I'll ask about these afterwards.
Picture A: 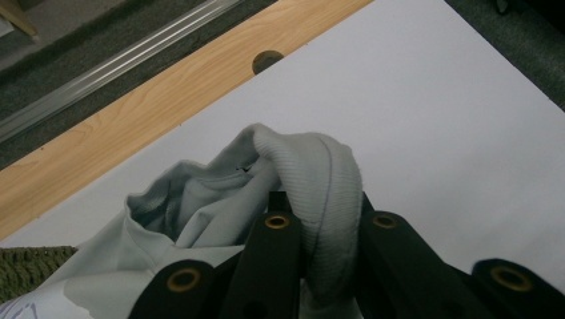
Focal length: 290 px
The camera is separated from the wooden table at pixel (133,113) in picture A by 391 millimeters.
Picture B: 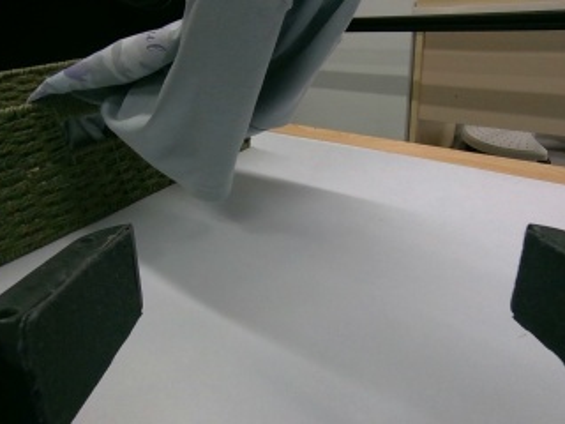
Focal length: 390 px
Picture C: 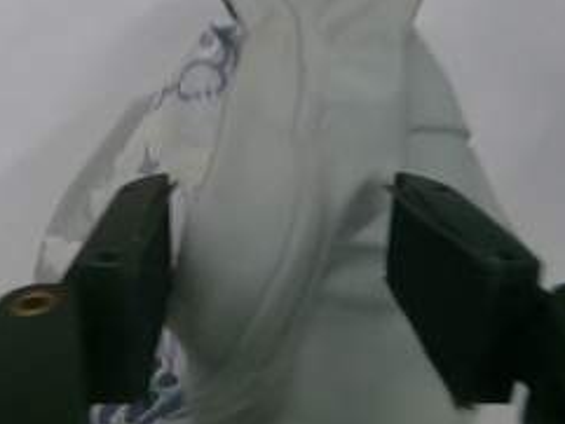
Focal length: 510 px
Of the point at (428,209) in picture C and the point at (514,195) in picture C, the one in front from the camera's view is the point at (428,209) in picture C.
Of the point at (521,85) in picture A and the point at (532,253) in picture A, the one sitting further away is the point at (521,85) in picture A.
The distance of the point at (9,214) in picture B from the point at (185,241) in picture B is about 149 millimeters.
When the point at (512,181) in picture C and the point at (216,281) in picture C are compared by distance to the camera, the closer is the point at (216,281) in picture C.
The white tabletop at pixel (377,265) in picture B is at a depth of 280 millimeters.
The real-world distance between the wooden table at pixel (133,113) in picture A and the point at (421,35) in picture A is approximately 402 millimeters.
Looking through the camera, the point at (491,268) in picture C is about 71 millimeters away.
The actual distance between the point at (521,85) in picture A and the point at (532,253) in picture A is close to 203 millimeters.
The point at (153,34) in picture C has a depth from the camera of 281 millimeters.
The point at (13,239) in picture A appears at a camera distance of 336 millimeters.
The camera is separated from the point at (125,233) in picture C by 78 millimeters.
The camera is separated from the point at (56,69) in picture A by 1169 millimeters.
